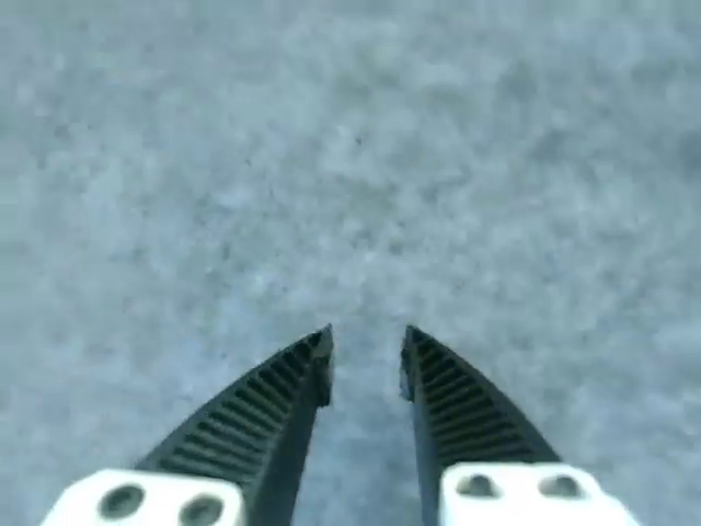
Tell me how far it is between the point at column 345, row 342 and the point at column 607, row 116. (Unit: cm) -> About 8.1 cm apart.
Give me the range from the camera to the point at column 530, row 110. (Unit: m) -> Looks like 0.112 m.
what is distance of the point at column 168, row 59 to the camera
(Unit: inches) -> I'd estimate 5.9 in.
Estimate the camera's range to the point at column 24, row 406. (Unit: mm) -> It's roughly 180 mm from the lens.
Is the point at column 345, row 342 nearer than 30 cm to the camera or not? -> yes
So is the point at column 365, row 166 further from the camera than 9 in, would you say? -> no
